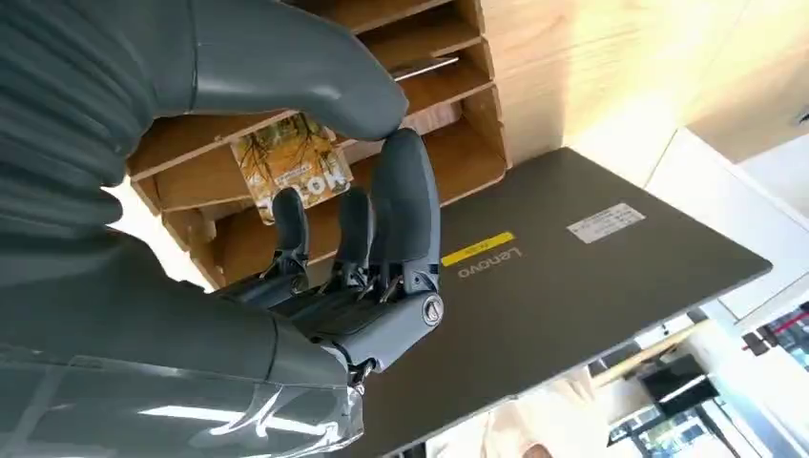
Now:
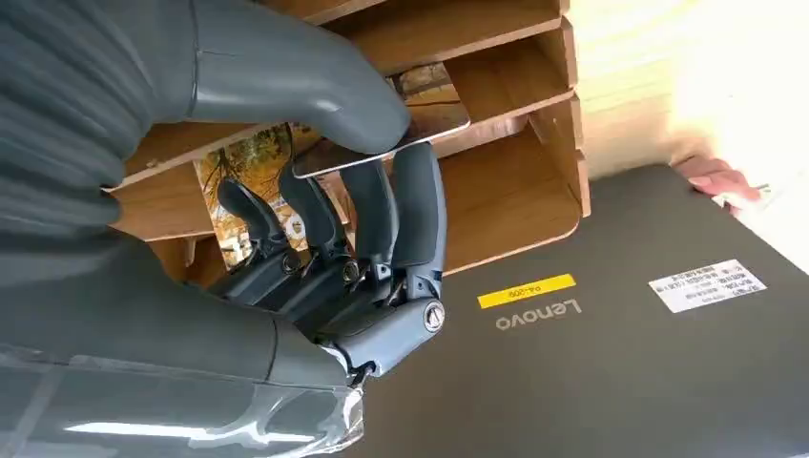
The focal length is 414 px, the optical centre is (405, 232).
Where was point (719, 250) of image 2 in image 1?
[612, 198]
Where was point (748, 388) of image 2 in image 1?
[642, 281]
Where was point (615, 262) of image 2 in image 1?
[541, 218]
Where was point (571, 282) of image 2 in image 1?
[512, 237]
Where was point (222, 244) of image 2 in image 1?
[259, 203]
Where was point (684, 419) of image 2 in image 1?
[604, 308]
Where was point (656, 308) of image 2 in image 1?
[576, 244]
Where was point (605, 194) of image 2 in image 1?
[525, 173]
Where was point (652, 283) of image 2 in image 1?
[569, 227]
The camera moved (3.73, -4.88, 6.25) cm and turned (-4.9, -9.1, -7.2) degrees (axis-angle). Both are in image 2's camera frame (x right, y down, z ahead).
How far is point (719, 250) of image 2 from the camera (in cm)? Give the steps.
Match in image 1: (612, 198)
Lens distortion: small
With the camera's turn undone = (612, 198) rotated by (4.9, 9.1, 7.2) degrees = (710, 190)
Disparity in y = 190 - 250 = -60 px
Pixels from centre = 190 - 232 = -42 px
Depth = (focal length * move down - pixels from centre * move ahead) / disparity = (414 * (-4.88) - (-42) * 6.25) / (-60) = (-2020.32 - (-262.5)) / (-60) = -1757.82 / (-60) = 29.3 cm
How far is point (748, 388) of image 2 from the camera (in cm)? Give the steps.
Match in image 1: (642, 281)
Lens distortion: small
With the camera's turn undone = (642, 281) rotated by (4.9, 9.1, 7.2) degrees = (729, 286)
Disparity in y = 286 - 388 = -102 px
Pixels from centre = 286 - 232 = 54 px
Depth = (focal length * move down - pixels from centre * move ahead) / disparity = (414 * (-4.88) - 54 * 6.25) / (-102) = (-2020.32 - 337.5) / (-102) = -2357.82 / (-102) = 23.1 cm
